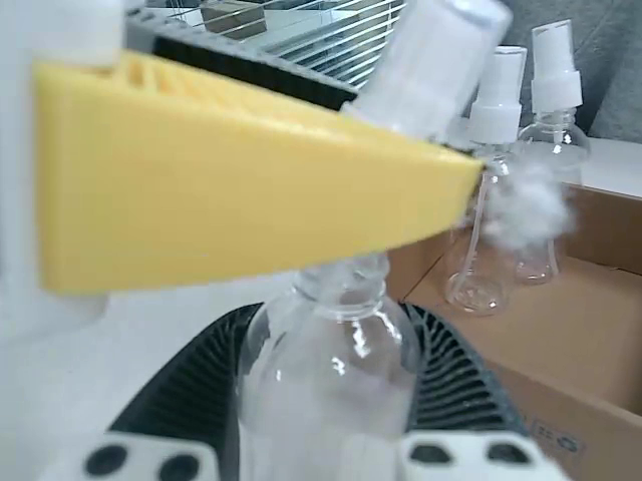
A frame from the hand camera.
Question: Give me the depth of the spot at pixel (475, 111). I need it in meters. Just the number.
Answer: 0.232

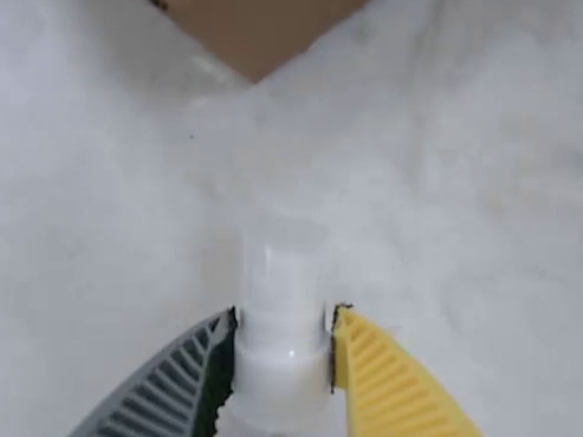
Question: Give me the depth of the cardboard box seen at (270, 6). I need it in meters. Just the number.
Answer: 0.125

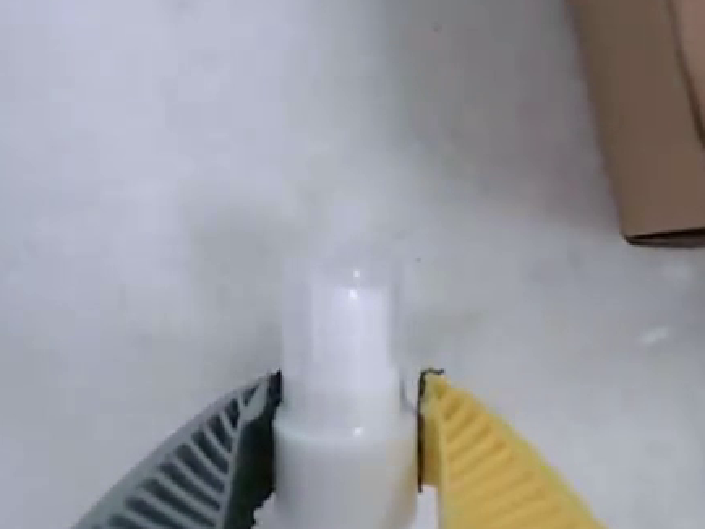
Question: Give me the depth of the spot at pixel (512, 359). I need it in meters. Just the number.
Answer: 0.138

